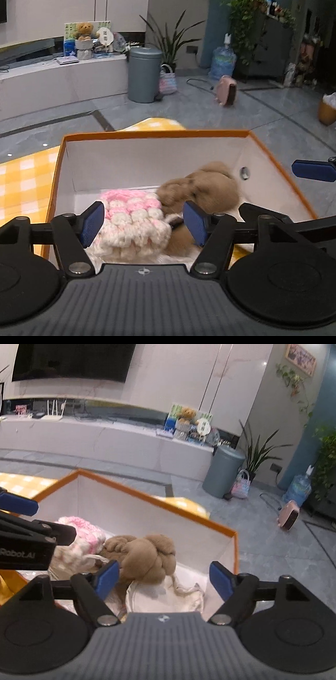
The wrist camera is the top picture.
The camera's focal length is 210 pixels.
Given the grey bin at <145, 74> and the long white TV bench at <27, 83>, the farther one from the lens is the grey bin.
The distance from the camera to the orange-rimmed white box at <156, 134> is 1 ft.
